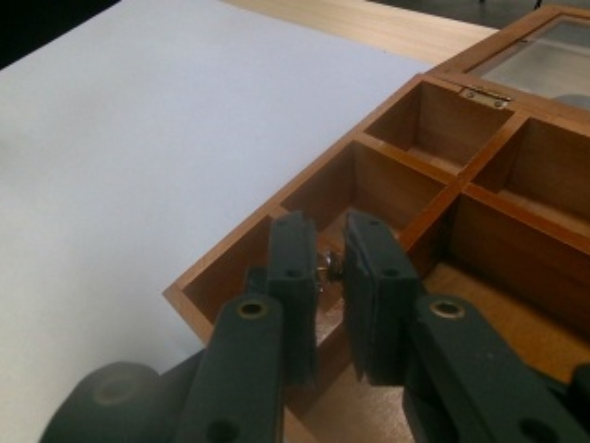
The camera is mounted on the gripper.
**Question:** What's the camera depth reading for the surface at column 467, row 281? Report lengths in cm. A rough figure will do. Leave out the unit.
**Answer:** 21

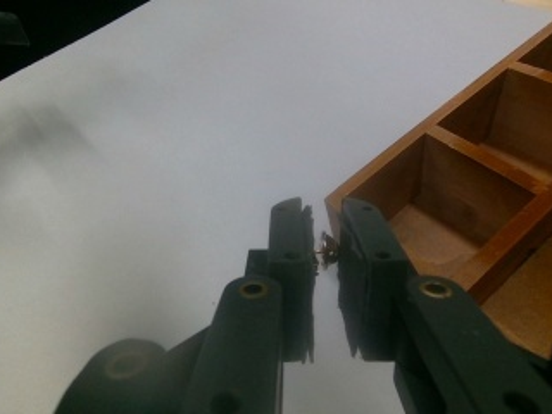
**Question:** What's the camera depth reading for the surface at column 449, row 81? Report lengths in cm. A rough figure will do. Leave out the unit.
**Answer:** 27

